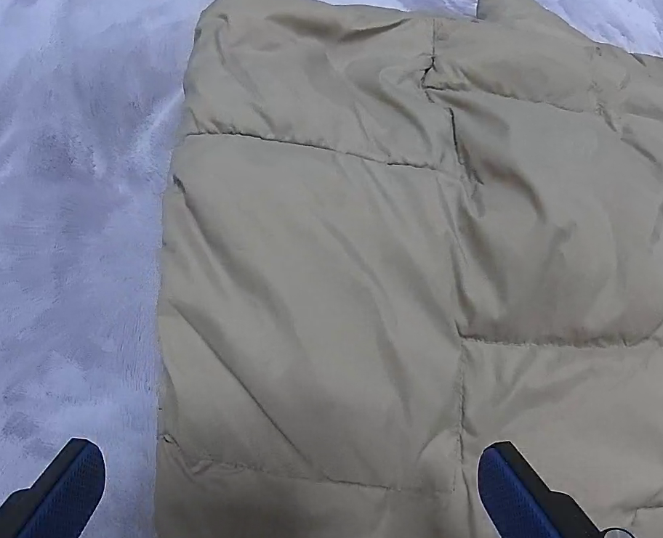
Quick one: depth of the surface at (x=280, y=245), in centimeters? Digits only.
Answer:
14.5
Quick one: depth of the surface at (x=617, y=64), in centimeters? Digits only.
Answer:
19.4
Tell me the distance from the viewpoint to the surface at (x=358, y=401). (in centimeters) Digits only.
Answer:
13.9
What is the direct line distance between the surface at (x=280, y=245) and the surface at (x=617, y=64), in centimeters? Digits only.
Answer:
21.5
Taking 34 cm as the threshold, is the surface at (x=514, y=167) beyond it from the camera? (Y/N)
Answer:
N.
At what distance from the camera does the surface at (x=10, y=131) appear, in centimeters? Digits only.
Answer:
19.3
